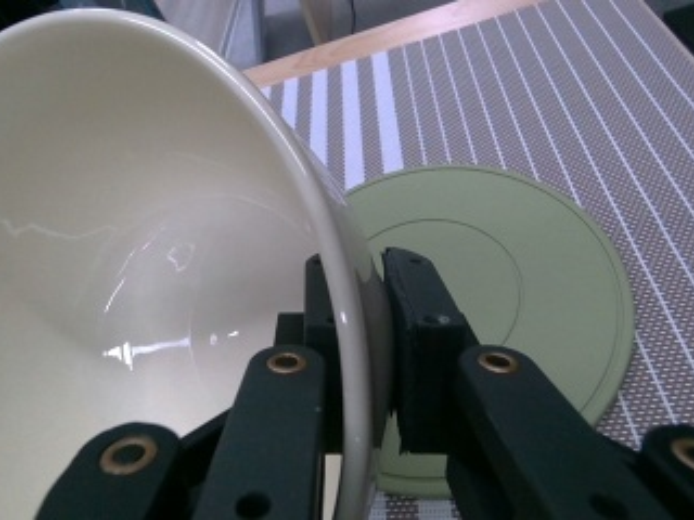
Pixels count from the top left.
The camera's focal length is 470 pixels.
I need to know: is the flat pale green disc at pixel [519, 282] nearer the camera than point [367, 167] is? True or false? true
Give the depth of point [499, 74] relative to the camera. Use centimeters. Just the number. 28.7
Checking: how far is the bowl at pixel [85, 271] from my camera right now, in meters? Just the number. 0.176
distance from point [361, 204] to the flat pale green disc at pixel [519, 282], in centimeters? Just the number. 9.3
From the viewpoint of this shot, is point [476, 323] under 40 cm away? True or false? true
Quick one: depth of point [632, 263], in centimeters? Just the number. 19.5
